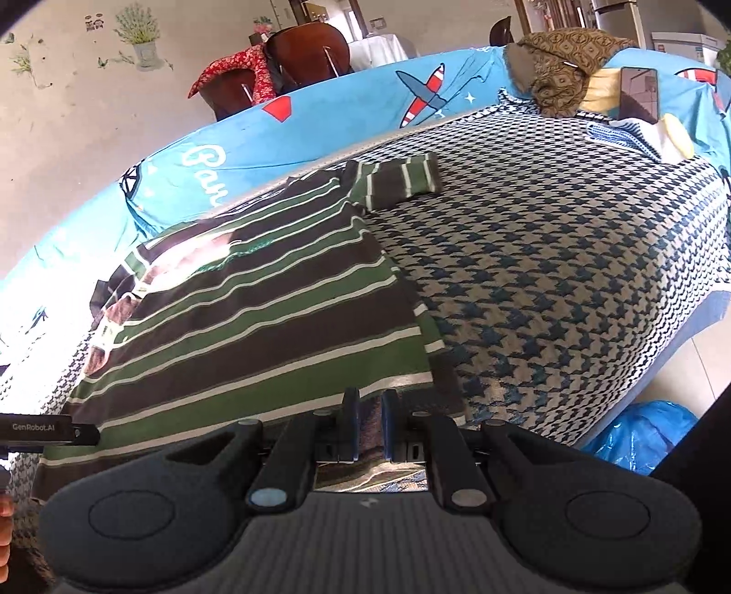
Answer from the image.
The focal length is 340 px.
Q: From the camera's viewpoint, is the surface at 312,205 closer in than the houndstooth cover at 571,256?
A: no
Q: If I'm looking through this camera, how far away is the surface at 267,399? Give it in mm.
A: 205 mm
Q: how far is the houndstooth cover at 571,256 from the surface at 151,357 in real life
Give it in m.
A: 0.385 m
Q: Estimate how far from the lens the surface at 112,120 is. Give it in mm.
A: 957 mm
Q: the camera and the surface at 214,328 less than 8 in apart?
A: no
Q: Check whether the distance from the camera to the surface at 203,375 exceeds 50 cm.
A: no
